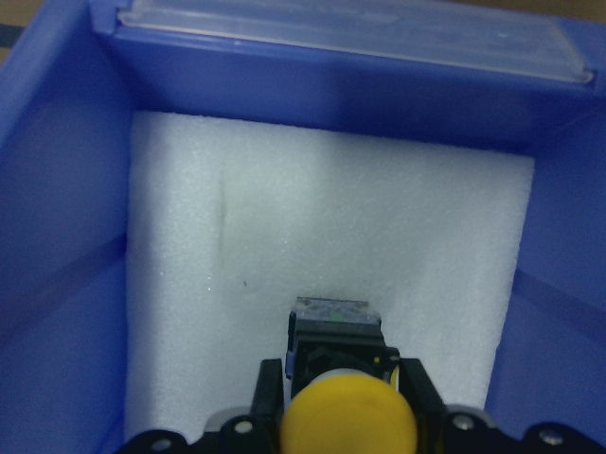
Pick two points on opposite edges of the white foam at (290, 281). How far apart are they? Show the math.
Real size ~ 18.8 cm
Edge pixels: (128, 274), (510, 292)
Size in the image = sqrt((510 - 128)**2 + (292 - 274)**2) = 382 px
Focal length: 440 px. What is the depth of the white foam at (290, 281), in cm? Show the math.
Depth = focal length * real size / size in the image = 440 * 18.8 / 382 = 21.7 cm
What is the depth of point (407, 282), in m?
0.220
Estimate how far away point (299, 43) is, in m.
0.156
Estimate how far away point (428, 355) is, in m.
0.227
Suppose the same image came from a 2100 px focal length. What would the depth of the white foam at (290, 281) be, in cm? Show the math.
Depth = focal length * real size / size in the image = 2100 * 18.8 / 382 = 103.4 cm
